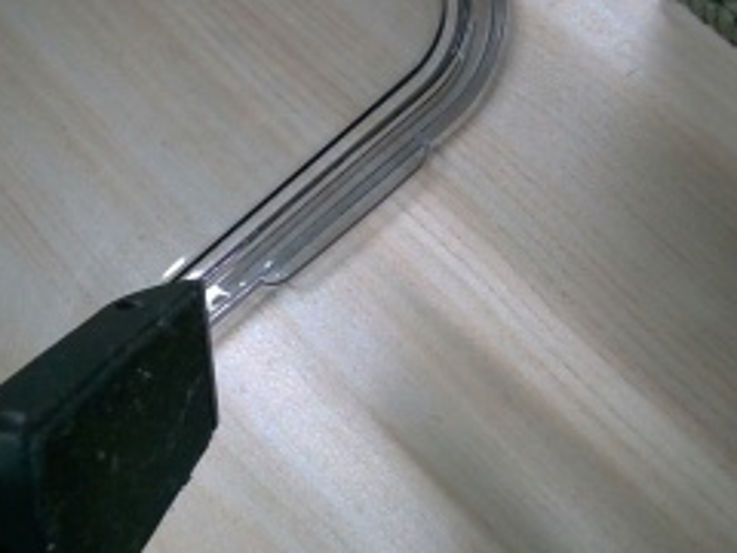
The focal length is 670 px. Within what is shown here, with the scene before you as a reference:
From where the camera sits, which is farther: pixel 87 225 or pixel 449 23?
pixel 87 225

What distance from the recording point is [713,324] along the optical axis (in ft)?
0.37

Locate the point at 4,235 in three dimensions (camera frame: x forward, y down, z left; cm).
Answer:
(16.6, -1.0, 8.3)

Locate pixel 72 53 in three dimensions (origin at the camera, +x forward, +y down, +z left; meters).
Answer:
(0.168, -0.053, 0.070)

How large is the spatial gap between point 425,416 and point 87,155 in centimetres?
9.9

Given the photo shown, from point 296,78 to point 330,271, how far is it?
0.144 ft

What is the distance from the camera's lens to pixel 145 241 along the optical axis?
153mm

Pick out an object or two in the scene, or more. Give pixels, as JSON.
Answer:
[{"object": "clear plastic lid", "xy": [425, 93]}]

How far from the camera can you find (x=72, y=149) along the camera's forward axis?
16.4 cm

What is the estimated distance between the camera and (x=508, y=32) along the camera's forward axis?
13.4 centimetres

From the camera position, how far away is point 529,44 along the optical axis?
0.13 metres

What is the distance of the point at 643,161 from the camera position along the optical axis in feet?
0.40

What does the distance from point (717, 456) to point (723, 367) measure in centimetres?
1.6

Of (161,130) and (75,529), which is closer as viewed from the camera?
(75,529)

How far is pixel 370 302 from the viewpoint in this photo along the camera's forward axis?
0.14 meters

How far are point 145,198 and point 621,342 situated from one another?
0.349ft

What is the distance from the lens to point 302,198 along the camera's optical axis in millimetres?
143

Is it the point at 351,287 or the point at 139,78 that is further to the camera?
the point at 139,78
